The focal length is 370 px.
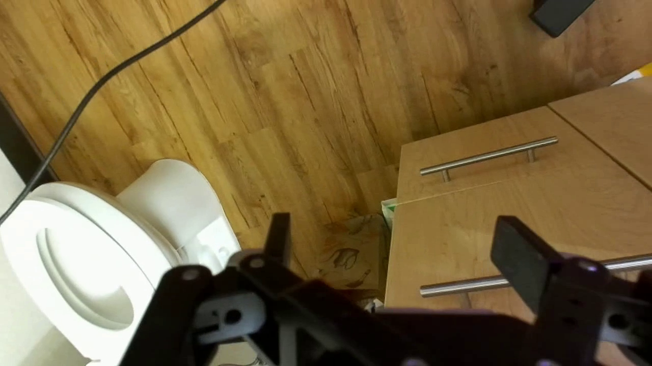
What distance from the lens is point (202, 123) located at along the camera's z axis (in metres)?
1.06

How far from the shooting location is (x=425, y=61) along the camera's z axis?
851 mm

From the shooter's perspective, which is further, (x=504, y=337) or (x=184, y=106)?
(x=184, y=106)

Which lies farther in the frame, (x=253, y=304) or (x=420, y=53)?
(x=420, y=53)

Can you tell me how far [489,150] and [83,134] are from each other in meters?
1.18

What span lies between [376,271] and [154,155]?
30.53 inches

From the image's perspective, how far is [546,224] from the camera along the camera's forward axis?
0.43 m

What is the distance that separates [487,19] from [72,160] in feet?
4.21

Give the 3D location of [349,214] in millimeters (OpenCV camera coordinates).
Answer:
(68, 85, 1073)

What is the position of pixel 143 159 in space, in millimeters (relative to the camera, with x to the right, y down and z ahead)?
(-568, -79, 1168)

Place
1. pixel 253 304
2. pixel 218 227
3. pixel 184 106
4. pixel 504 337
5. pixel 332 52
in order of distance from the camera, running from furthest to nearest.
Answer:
pixel 218 227, pixel 184 106, pixel 332 52, pixel 253 304, pixel 504 337

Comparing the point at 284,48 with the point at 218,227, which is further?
the point at 218,227

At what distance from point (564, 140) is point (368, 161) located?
0.47 m

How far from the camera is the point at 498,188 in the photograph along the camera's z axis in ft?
1.77

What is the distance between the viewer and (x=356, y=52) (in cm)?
87.8

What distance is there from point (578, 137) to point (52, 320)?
127.9 cm

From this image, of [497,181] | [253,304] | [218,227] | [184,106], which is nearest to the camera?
[253,304]

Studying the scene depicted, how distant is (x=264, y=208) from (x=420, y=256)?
0.75m

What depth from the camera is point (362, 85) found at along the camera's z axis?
2.980 ft

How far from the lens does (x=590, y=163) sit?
0.52 metres

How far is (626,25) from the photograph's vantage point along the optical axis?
2.430 feet

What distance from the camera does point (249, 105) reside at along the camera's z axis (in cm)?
100.4

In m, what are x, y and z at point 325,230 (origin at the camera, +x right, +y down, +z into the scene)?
(-0.001, 0.136, 1.118)
